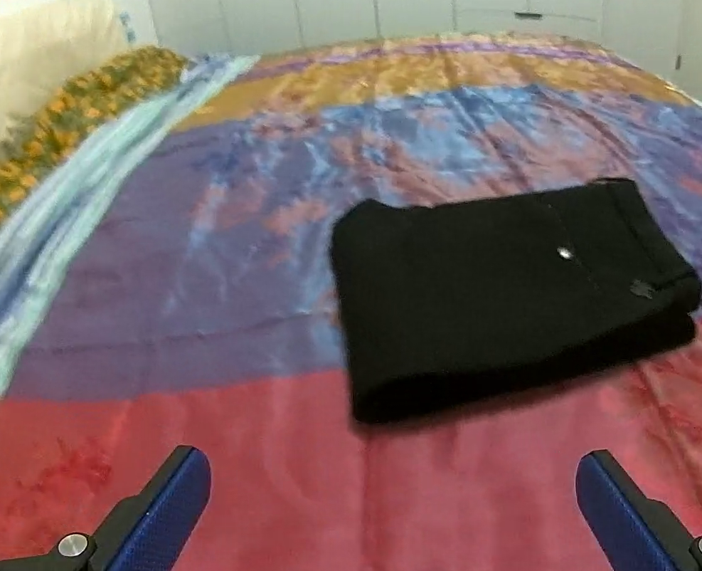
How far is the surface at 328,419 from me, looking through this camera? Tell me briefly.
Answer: Looks like 311 millimetres.
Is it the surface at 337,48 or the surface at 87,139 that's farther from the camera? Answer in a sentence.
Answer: The surface at 337,48 sits farther back.
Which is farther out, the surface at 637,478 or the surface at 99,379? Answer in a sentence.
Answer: The surface at 99,379 sits farther back.
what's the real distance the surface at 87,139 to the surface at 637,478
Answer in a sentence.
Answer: It's about 1057 millimetres.
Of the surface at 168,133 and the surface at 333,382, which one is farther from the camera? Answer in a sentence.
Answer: That's the surface at 168,133.
